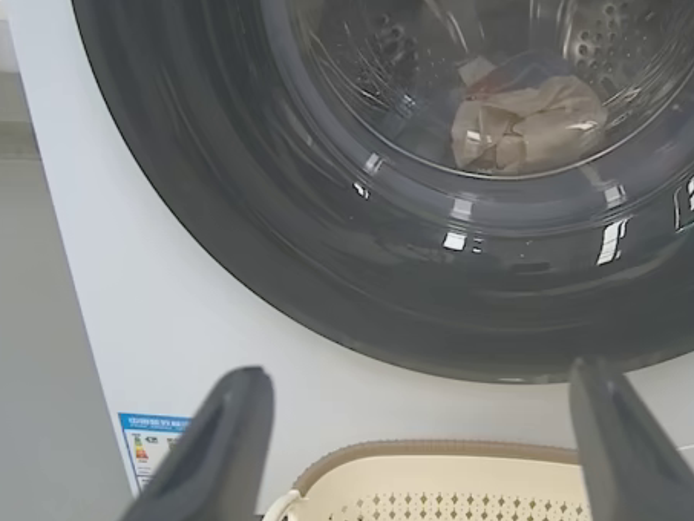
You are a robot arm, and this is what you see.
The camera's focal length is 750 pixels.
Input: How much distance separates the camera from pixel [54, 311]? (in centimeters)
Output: 92.5 cm
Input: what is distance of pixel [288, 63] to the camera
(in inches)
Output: 17.6 in
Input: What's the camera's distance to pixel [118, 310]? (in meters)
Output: 0.548 m
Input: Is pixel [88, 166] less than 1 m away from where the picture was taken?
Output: Yes
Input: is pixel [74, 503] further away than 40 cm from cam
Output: Yes
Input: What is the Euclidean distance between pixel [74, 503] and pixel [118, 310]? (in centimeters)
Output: 24.8 cm
